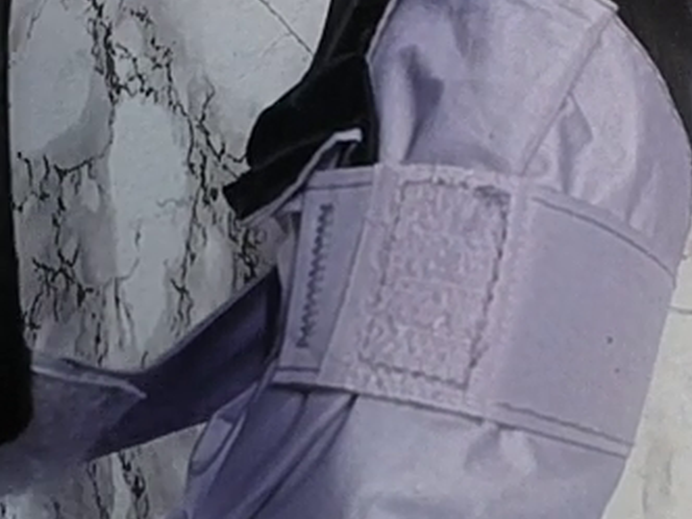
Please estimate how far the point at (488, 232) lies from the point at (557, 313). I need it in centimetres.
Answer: 1.3 cm
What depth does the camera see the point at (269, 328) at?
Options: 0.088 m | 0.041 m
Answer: 0.088 m
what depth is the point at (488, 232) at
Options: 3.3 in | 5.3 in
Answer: 3.3 in
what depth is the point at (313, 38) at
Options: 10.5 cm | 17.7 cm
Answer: 17.7 cm
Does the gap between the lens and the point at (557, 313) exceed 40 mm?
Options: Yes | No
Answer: Yes
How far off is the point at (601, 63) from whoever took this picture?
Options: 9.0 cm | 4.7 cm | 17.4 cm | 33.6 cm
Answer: 9.0 cm
